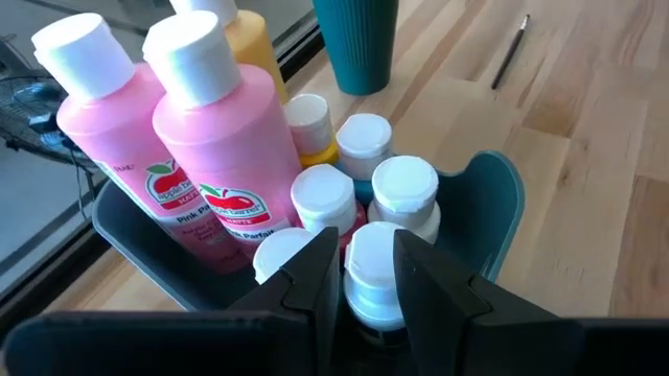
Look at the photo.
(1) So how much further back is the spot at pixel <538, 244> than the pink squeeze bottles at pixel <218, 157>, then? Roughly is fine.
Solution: 97 millimetres.
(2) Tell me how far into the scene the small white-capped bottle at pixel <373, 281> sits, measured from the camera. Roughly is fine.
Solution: 115 millimetres.
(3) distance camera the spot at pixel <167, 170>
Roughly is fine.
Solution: 153 millimetres.
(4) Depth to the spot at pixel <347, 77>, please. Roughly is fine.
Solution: 329 millimetres.
